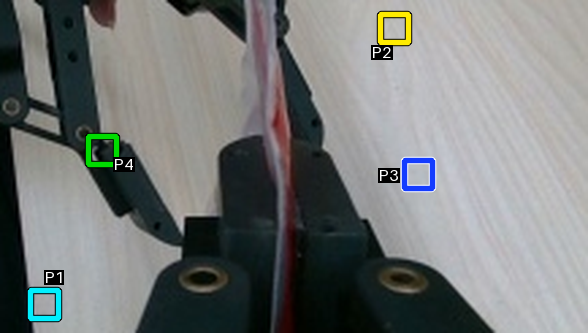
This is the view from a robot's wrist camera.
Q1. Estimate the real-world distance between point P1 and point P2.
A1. 11.2 inches

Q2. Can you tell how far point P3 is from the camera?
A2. 14.5 inches

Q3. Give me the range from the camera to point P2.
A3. 16.0 inches

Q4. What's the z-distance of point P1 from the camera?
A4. 12.9 inches

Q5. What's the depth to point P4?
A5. 6.9 inches

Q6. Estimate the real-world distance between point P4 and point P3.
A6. 9.2 inches

